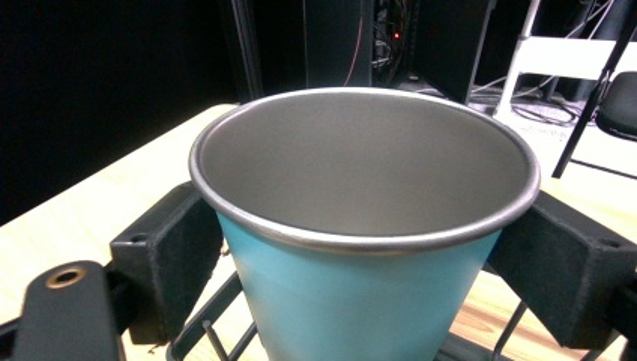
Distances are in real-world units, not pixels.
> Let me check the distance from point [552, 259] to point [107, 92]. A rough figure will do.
1206 mm.
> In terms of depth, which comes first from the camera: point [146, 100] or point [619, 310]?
Point [619, 310].
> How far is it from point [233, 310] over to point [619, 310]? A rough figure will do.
210 mm.
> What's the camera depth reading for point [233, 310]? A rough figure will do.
225 mm.
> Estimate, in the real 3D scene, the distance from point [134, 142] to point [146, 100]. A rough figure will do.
151 mm.
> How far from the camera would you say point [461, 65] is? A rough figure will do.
1436 mm.
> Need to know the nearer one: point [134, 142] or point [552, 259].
Point [552, 259].
